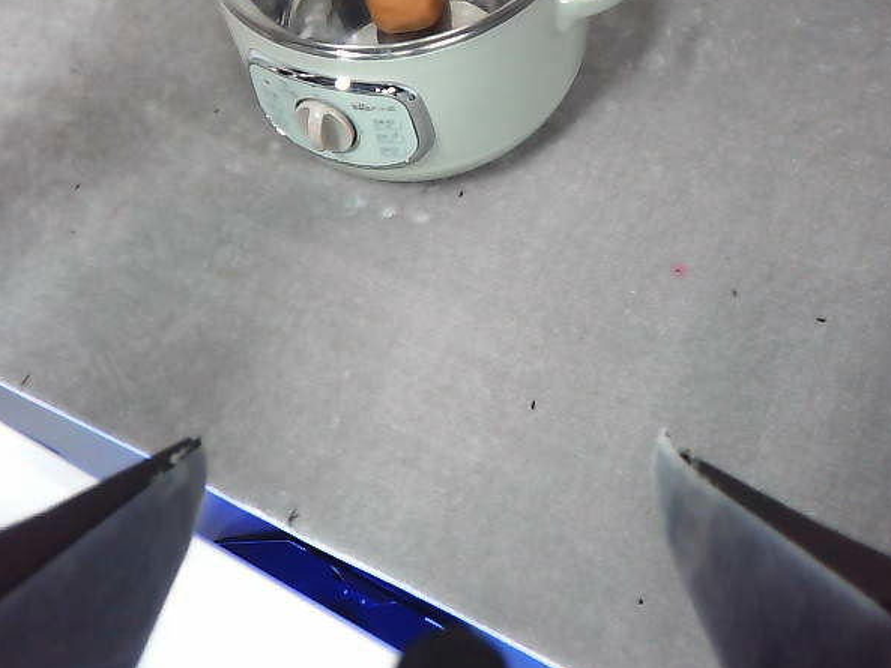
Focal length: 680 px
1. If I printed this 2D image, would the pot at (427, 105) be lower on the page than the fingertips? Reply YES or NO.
NO
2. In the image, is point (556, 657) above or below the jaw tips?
below
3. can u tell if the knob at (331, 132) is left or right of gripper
left
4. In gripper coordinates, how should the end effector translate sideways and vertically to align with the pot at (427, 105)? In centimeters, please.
left: 0.8 centimeters, up: 4.9 centimeters
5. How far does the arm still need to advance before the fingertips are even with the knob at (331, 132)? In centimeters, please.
31.4 centimeters
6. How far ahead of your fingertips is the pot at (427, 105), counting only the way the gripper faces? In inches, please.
11.9 inches
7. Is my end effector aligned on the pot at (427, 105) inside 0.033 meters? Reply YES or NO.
NO
